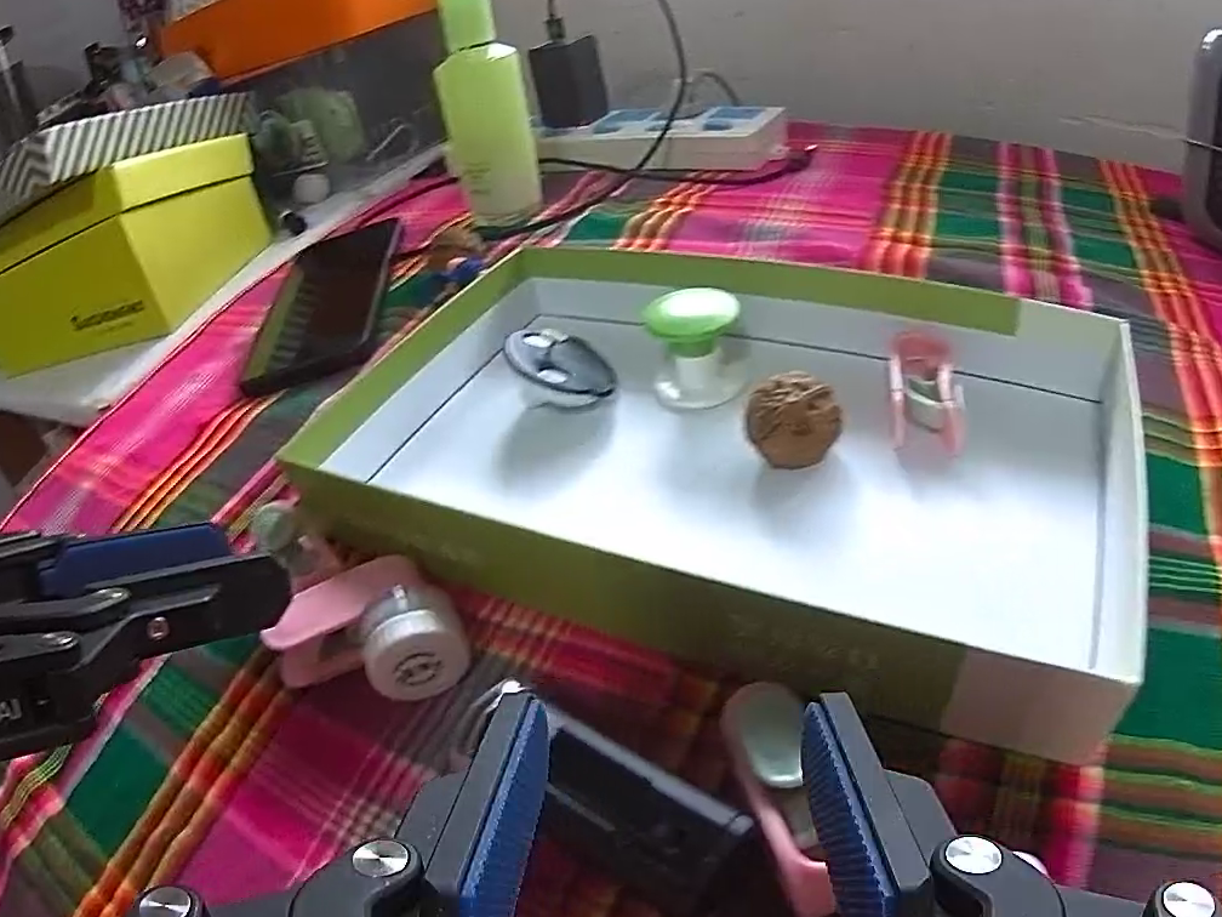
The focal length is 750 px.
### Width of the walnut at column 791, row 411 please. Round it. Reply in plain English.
Around 3 cm, I'd say.

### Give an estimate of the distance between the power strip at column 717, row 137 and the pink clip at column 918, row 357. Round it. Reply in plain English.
27 cm

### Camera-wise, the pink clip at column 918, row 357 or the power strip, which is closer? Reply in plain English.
The pink clip sits closer.

